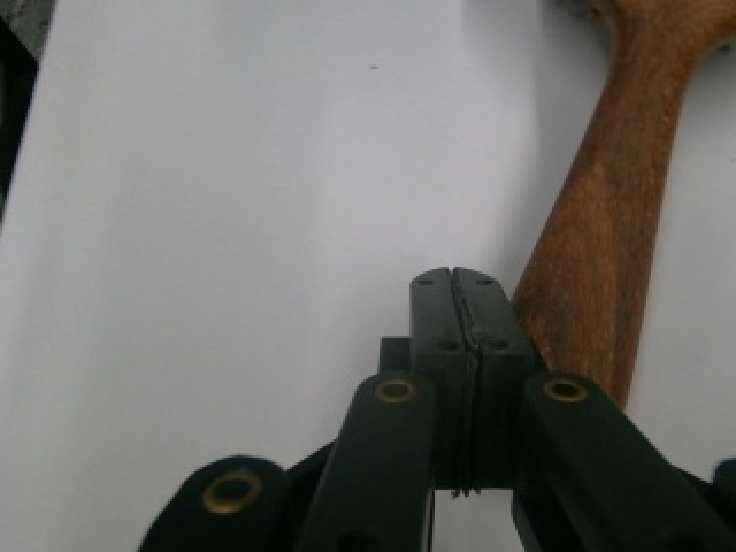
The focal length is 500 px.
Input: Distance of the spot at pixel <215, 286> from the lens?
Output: Its depth is about 132 millimeters.
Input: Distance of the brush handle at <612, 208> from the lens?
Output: Its depth is about 101 millimeters.
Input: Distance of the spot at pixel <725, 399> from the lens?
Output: Its depth is about 108 millimeters.
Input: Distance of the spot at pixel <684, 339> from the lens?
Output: Its depth is about 113 millimeters.
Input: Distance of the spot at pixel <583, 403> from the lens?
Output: Its depth is about 63 millimeters.
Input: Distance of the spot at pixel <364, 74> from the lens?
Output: Its depth is about 142 millimeters.
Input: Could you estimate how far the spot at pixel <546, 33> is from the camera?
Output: Close to 138 millimeters.
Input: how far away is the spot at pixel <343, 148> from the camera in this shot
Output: Close to 137 millimeters.
